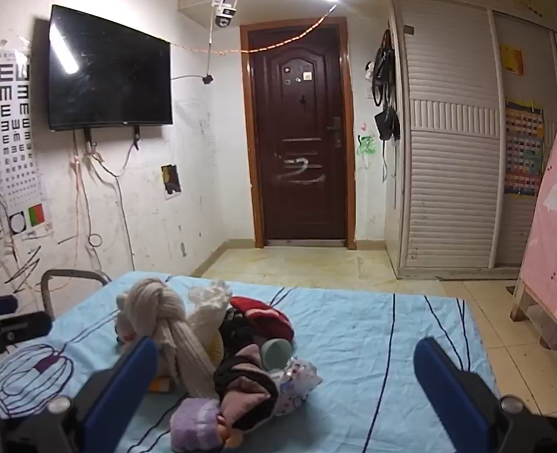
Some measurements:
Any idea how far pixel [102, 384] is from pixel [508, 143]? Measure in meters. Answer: Approximately 2.362 m
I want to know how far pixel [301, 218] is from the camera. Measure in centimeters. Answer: Approximately 275.5 cm
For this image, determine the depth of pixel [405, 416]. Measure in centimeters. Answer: Approximately 20.9 cm
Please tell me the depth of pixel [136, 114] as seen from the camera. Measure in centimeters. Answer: Approximately 142.1 cm
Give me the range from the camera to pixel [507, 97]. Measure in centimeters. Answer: Approximately 156.3 cm
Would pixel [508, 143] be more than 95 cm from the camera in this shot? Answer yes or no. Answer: Yes
